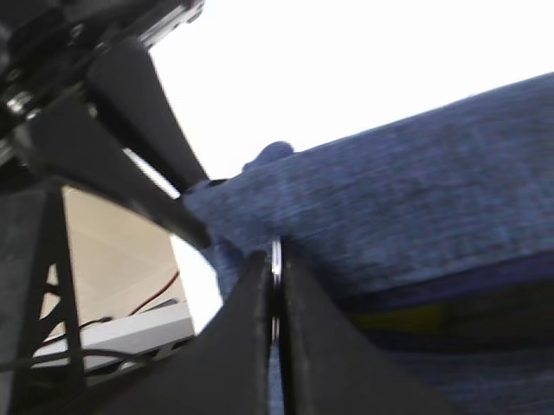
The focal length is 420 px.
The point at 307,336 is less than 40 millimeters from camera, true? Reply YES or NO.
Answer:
NO
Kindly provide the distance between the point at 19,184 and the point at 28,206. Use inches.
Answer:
Looks like 1.0 inches.
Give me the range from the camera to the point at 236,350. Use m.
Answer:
0.072 meters or so.
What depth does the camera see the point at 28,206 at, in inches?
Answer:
The point at 28,206 sits about 17.9 inches away.
